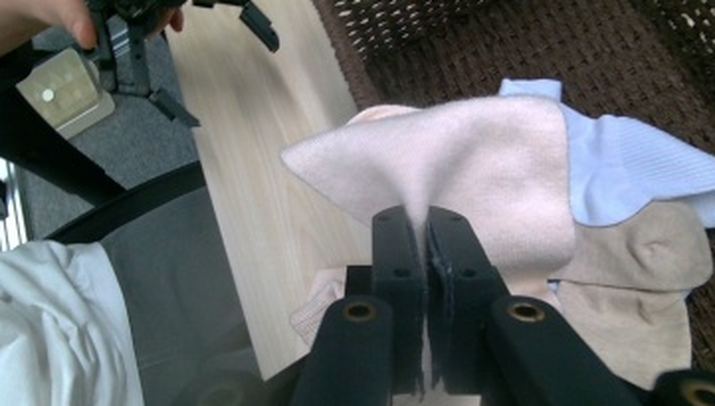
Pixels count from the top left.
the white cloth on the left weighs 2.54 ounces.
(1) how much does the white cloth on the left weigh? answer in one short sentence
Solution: the white cloth on the left weighs 2.54 ounces.
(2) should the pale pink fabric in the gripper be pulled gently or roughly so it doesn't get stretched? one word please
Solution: gently
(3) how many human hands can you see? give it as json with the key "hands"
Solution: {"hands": 1}
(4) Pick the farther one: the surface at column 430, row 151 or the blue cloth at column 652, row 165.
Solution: The blue cloth at column 652, row 165.
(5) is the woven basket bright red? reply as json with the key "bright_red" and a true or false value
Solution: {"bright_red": false}
